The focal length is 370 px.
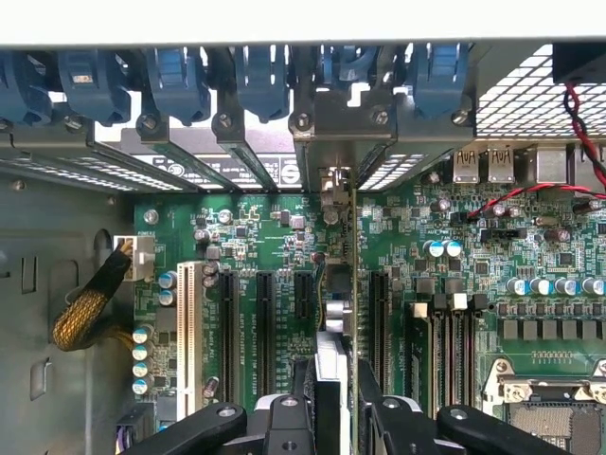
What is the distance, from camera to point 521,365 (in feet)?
0.667

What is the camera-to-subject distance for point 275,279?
20.6 centimetres

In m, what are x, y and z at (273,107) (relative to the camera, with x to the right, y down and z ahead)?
(-0.007, -0.030, 0.090)

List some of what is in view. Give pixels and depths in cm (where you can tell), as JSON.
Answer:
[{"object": "motherboard", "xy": [275, 237], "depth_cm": 20.8}, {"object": "gpu", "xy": [338, 313]}]

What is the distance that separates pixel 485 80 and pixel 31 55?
0.118m

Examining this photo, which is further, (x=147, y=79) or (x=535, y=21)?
(x=147, y=79)

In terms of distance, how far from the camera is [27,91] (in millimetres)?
88

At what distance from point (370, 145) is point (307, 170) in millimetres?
41

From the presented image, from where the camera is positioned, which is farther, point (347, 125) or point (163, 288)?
point (163, 288)

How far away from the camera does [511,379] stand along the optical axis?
20.0cm

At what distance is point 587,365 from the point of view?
20.2 centimetres

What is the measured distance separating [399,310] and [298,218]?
7.5cm

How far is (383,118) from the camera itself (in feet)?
0.315

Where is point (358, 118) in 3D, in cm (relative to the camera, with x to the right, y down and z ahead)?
(1.5, -3.0, 9.7)

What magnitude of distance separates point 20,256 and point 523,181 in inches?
8.91

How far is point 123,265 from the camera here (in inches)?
6.36

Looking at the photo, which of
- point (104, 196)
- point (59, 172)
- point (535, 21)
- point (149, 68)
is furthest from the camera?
point (104, 196)

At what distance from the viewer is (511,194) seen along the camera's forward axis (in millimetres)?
166
